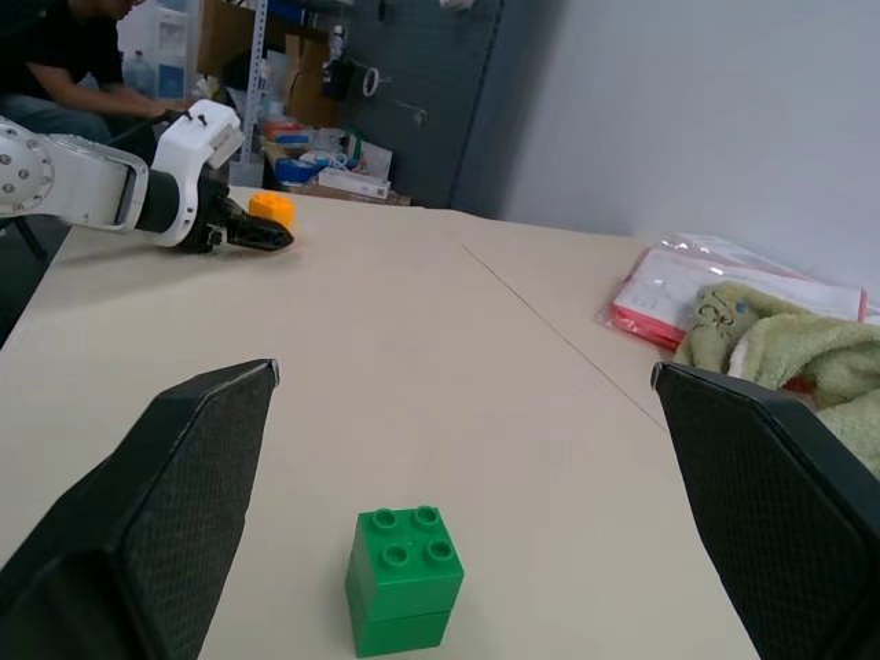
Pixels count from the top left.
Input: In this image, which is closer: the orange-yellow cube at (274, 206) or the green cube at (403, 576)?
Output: The green cube.
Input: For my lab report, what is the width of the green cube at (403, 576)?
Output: 3.9cm.
